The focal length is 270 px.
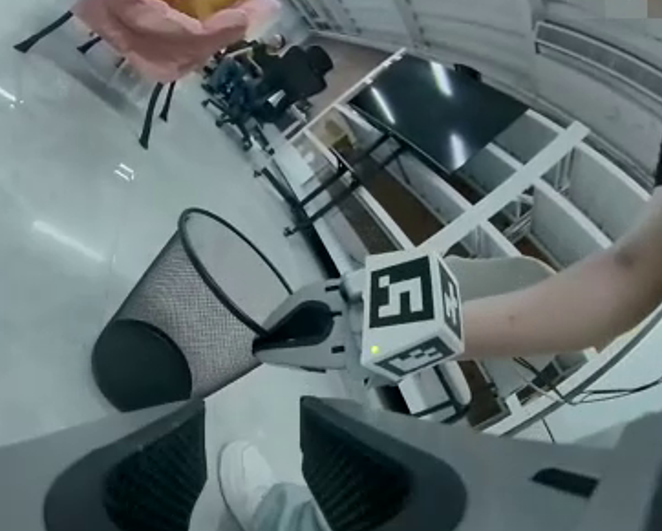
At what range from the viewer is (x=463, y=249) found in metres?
2.134

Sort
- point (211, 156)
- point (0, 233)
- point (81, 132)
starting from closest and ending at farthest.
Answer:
point (0, 233) < point (81, 132) < point (211, 156)

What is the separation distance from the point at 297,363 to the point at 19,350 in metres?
0.378

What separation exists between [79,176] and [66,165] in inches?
1.76

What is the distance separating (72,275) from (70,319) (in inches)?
3.57

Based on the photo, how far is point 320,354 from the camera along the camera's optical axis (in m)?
0.250

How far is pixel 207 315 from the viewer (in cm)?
25.8

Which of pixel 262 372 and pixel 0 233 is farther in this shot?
pixel 262 372

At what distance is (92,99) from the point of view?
2.214 ft

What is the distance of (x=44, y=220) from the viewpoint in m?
0.334

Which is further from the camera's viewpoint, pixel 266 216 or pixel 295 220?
pixel 295 220

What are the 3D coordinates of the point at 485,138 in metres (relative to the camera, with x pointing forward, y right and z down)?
(1.530, 0.934, -0.729)

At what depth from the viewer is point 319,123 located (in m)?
2.800

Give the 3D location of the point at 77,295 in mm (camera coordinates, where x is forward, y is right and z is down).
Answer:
(335, -418, 52)

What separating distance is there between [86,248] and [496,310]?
0.657 m

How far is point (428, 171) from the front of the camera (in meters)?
1.882

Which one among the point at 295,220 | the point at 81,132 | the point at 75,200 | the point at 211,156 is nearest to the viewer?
the point at 75,200

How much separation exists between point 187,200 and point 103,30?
67.9 cm

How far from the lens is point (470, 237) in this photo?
195.0 cm

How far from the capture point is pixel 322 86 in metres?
2.327

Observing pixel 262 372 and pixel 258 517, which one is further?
pixel 262 372

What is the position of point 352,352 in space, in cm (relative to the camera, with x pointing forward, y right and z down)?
(24.1, 2.0, 7.6)

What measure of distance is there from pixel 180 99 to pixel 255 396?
7.090 feet
